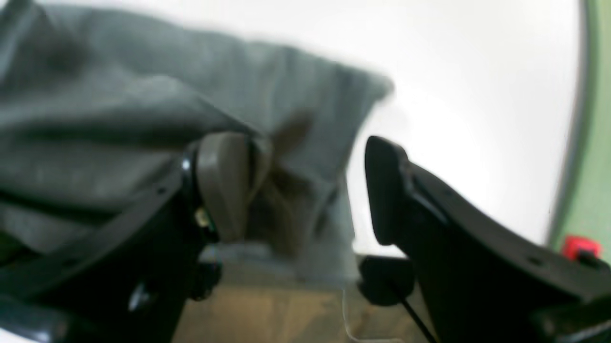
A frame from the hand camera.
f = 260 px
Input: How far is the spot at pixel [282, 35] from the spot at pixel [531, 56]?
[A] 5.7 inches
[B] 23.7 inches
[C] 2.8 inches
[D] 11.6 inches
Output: [A] 5.7 inches
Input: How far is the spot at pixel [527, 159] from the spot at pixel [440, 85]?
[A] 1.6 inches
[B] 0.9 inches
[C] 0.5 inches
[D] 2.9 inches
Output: [D] 2.9 inches
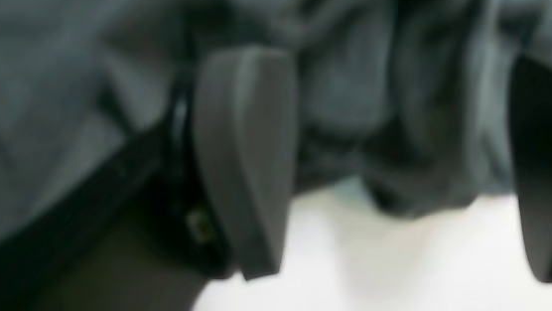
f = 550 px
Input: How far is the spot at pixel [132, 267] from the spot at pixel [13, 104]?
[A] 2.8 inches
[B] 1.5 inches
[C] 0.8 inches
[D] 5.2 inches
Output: [D] 5.2 inches
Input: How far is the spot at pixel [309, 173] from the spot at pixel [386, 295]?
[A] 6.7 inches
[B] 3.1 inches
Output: [B] 3.1 inches
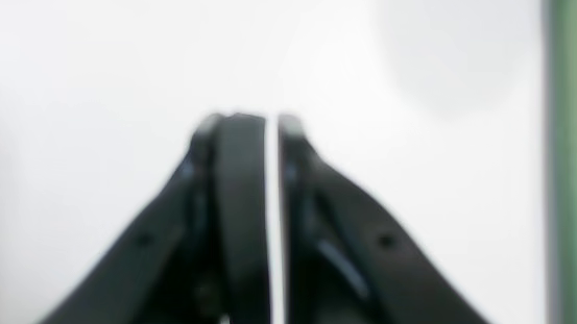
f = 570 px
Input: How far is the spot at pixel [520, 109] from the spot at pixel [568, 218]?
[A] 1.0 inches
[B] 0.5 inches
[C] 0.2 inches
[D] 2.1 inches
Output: [D] 2.1 inches
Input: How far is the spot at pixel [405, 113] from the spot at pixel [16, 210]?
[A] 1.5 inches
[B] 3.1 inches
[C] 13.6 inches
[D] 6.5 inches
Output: [D] 6.5 inches
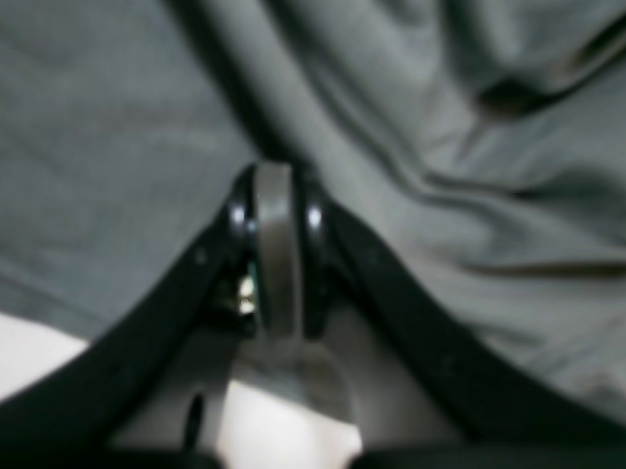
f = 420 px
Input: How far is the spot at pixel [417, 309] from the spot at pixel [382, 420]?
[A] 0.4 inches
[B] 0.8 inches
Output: [B] 0.8 inches
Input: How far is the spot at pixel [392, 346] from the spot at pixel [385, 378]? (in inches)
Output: 0.3 inches.
